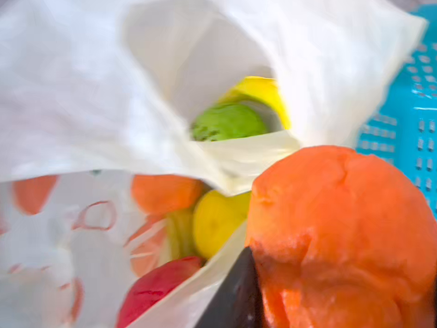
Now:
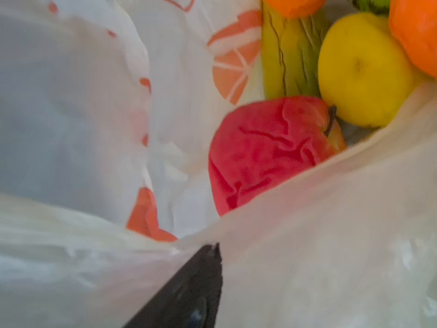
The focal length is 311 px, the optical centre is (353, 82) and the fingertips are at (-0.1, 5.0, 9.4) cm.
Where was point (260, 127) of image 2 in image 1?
[146, 288]
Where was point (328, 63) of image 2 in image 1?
[197, 227]
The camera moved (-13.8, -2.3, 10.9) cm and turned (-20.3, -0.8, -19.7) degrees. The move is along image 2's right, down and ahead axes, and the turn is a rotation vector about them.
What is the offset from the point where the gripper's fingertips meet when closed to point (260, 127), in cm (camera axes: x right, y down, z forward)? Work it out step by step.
Match in image 1: (146, 288)
Lens distortion: small
With the camera's turn undone = (146, 288) rotated by (20.3, 0.8, 19.7) degrees = (142, 89)
Disparity in x = 142 - 260 = -118 px
Pixels from centre = 142 - 353 = -211 px
Depth = (focal length * move right - pixels from centre * move ahead) / disparity = (311 * (-13.8) - (-211) * 10.9) / (-118) = (-4291.8 - (-2299.9)) / (-118) = -1991.9 / (-118) = 16.9 cm
Right of the camera ~ -5.0 cm
Down from the camera ~ 2.3 cm
Offset = (right, down, depth) - fingertips = (-5.0, 2.3, 16.9) - (-0.1, 5.0, 9.4) = (-4.9, -2.7, 7.5) cm
Between the fingers? no
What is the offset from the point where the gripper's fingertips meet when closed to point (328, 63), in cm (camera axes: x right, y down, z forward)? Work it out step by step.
Match in image 1: (197, 227)
Lens distortion: small
With the camera's turn undone = (197, 227) rotated by (20.3, 0.8, 19.7) degrees = (193, 55)
Disparity in x = 193 - 328 = -135 px
Pixels from centre = 193 - 353 = -160 px
Depth = (focal length * move right - pixels from centre * move ahead) / disparity = (311 * (-13.8) - (-160) * 10.9) / (-135) = (-4291.8 - (-1744)) / (-135) = -2547.8 / (-135) = 18.9 cm
Right of the camera = (x - centre x) * depth / focal length = (328 - 353) * 18.9 / 311 = -1.5 cm
Down from the camera = (y - centre y) * depth / focal length = (63 - 82) * 18.9 / 311 = -1.2 cm
Offset = (right, down, depth) - fingertips = (-1.5, -1.2, 18.9) - (-0.1, 5.0, 9.4) = (-1.4, -6.2, 9.5) cm
Between the fingers? no
